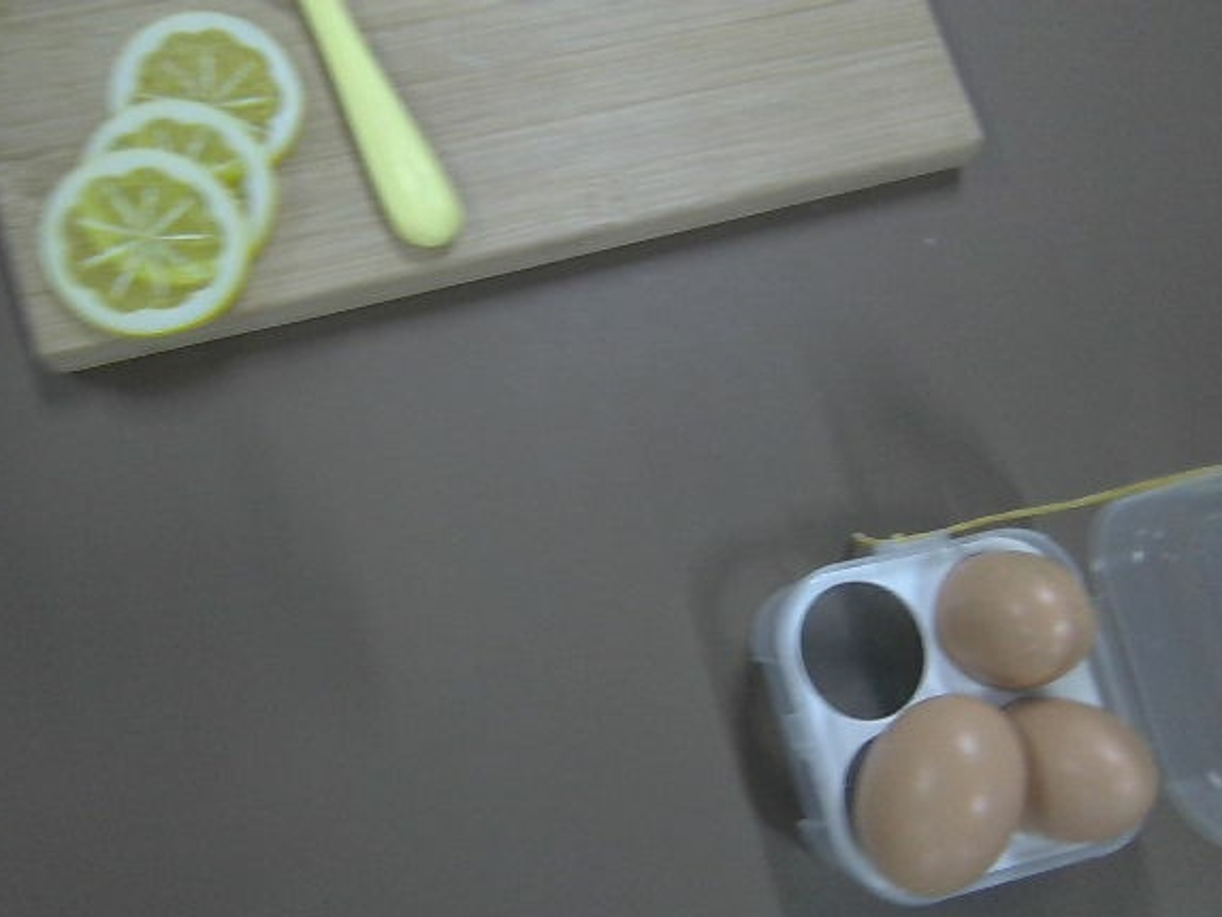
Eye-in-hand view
Side to side, the width of the egg seen at (941, 783) is about 5.5 centimeters.
The estimated depth of the egg seen at (941, 783) from the camera is 26.8 centimeters.
